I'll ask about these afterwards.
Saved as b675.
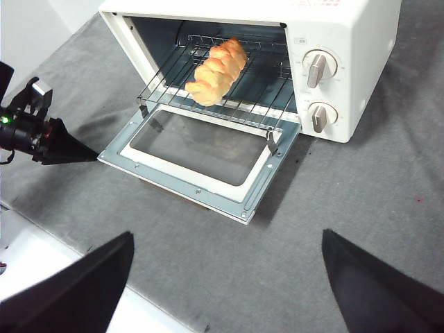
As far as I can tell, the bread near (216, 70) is 42.6 centimeters from the camera.
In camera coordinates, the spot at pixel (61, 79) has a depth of 76.4 centimeters.
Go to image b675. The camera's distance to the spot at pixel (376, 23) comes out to 34.6 centimeters.
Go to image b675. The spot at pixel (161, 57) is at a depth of 53.8 centimeters.
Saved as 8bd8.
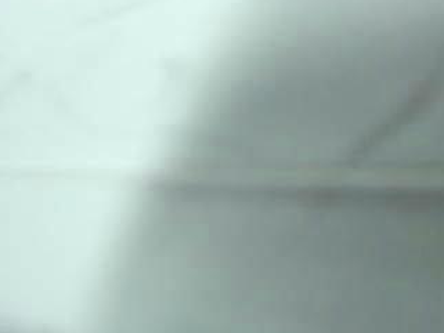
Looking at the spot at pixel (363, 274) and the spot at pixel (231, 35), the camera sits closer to the spot at pixel (363, 274).
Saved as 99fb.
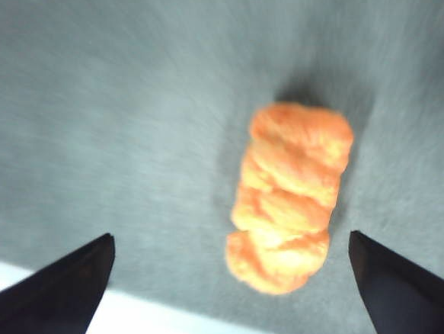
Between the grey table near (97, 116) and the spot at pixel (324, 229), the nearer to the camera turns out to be the spot at pixel (324, 229).
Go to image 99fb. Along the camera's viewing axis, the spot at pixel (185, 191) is 24.4 centimeters out.
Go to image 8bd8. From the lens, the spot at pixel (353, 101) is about 8.2 centimeters away.
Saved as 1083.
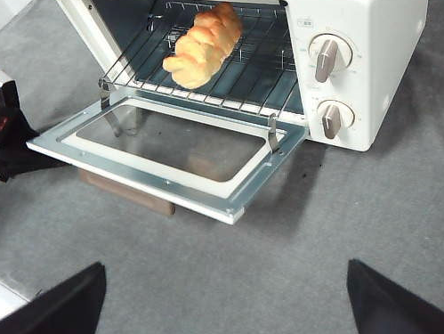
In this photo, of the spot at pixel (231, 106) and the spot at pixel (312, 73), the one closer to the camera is the spot at pixel (312, 73).
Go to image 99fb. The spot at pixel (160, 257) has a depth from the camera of 25.8 centimeters.
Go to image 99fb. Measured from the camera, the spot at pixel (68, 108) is 26.0 centimeters away.
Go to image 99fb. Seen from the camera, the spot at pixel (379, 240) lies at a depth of 21.2 centimeters.
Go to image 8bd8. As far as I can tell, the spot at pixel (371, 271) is 7.0 centimeters from the camera.
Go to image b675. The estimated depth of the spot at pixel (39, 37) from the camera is 132.0 centimeters.
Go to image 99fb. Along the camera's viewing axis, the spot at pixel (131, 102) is 24.4 centimeters out.
